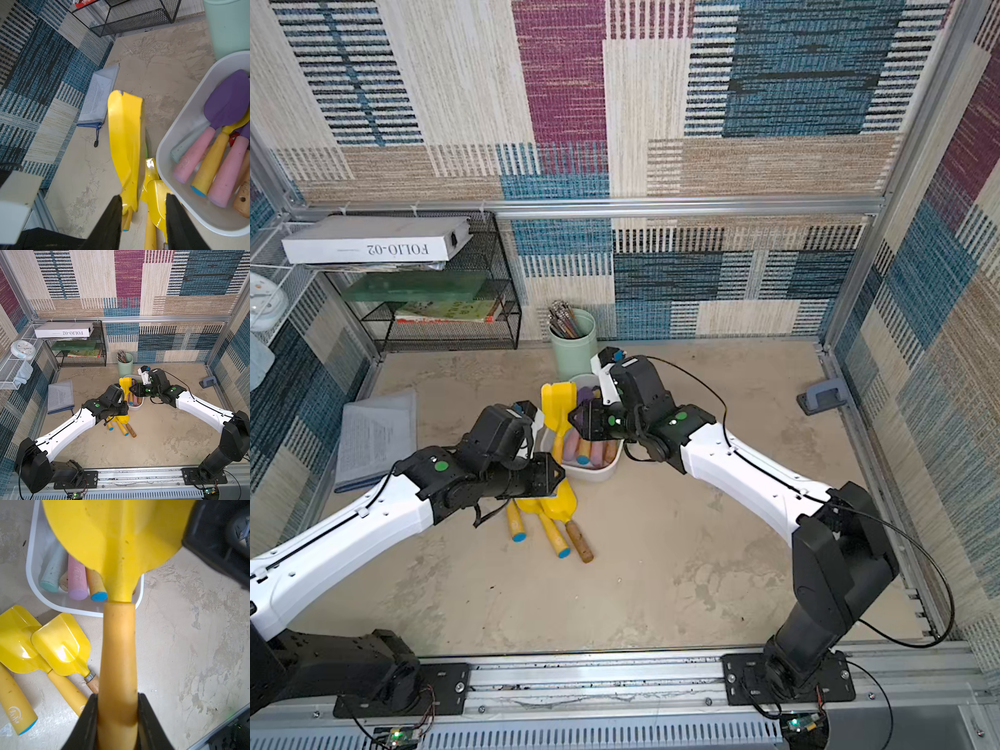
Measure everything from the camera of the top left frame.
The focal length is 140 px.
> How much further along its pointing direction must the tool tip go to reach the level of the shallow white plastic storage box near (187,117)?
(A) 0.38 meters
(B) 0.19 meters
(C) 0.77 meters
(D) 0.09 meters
B
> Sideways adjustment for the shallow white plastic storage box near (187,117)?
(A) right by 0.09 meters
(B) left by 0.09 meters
A
